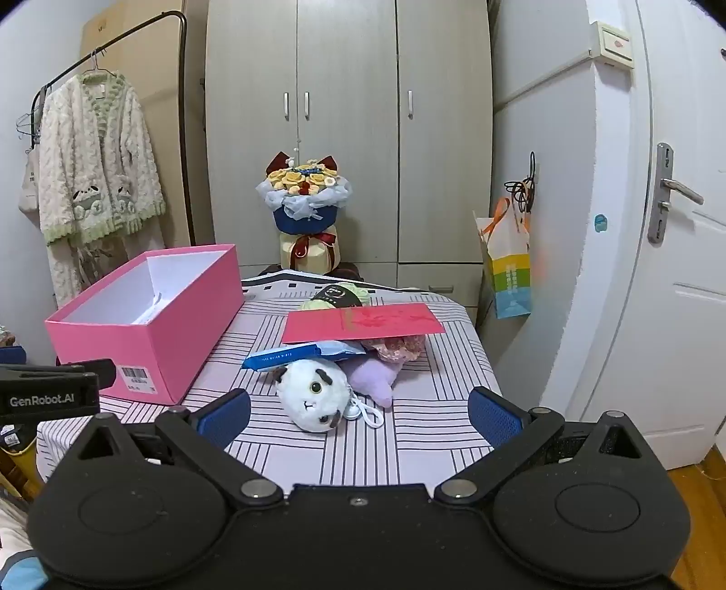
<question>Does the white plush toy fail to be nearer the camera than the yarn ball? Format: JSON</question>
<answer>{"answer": "no"}</answer>
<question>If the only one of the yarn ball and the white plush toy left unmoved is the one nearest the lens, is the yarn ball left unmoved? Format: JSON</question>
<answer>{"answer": "no"}</answer>
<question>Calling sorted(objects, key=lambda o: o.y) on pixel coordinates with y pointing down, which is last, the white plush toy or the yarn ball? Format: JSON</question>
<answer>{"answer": "the white plush toy"}</answer>
